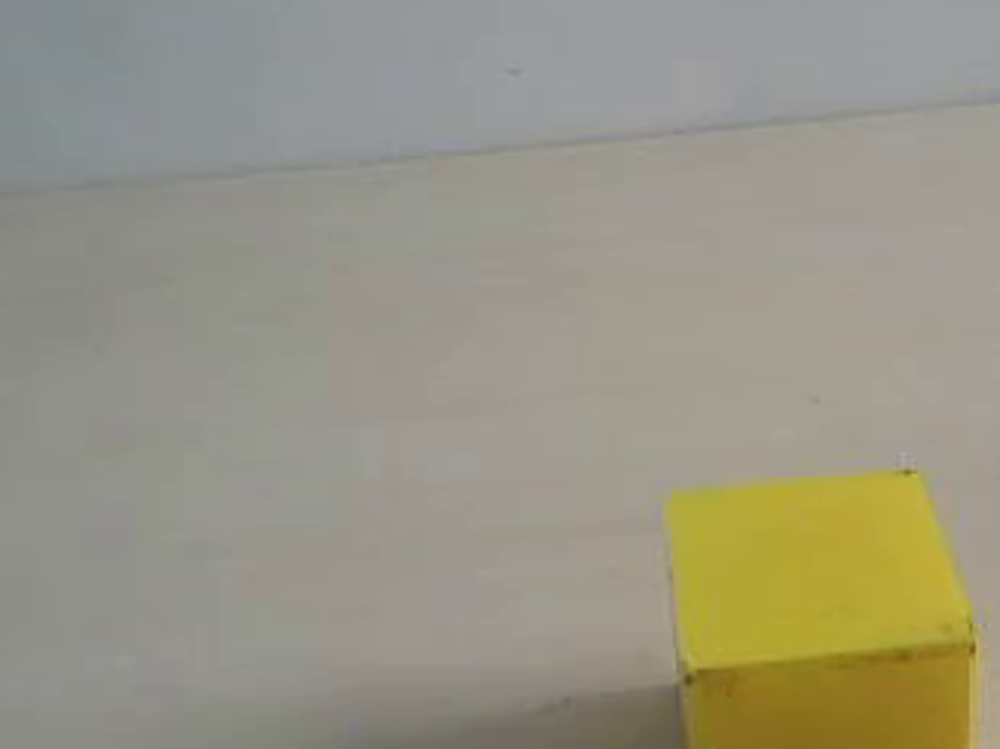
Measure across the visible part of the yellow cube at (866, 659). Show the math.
Actual span ≈ 5.8 cm
Endpoints: (683, 675), (972, 651)
Span in pixels = √((972 − 683)² + (675 − 651)²) = 290 px
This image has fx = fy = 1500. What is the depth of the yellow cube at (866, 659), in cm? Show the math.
Depth = focal length × actual span / span in pixels = 1500 × 5.8 / 290 = 30.0 cm
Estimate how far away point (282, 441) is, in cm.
48.6
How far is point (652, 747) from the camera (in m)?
0.364
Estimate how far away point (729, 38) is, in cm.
64.4
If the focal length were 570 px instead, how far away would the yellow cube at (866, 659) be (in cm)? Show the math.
Depth = focal length × actual span / span in pixels = 570 × 5.8 / 290 = 11.4 cm
